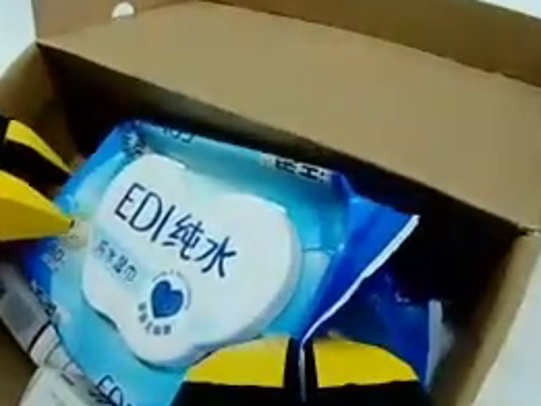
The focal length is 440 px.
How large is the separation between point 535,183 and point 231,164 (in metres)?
0.111

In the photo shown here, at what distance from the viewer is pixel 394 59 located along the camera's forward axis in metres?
0.229

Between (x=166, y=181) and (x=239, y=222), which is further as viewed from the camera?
(x=166, y=181)

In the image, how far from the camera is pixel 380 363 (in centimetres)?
9.5

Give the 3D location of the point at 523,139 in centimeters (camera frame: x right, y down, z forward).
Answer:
(10.0, -2.3, 15.2)

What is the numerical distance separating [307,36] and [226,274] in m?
0.173

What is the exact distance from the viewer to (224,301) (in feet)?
0.466

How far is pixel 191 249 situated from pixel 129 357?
49 millimetres

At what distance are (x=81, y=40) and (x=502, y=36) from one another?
25.4cm

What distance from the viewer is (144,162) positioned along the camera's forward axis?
0.195 m

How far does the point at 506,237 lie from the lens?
113 mm

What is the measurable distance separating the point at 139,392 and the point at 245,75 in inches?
5.57

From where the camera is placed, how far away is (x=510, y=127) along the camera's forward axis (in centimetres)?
16.0

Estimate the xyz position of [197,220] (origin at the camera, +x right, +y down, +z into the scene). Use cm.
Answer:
(-2.7, 0.7, 16.3)

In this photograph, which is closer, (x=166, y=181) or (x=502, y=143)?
(x=502, y=143)

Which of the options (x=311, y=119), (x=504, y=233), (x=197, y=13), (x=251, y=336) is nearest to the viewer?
(x=504, y=233)

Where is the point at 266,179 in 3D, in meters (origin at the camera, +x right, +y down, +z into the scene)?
(-0.002, -0.009, 0.159)

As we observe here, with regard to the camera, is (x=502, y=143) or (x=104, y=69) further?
(x=104, y=69)

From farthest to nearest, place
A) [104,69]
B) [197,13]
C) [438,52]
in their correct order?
[197,13], [438,52], [104,69]

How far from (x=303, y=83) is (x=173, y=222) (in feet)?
0.271

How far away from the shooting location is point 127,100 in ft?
0.701

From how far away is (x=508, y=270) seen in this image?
0.104 meters

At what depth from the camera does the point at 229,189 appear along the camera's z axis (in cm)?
16.6
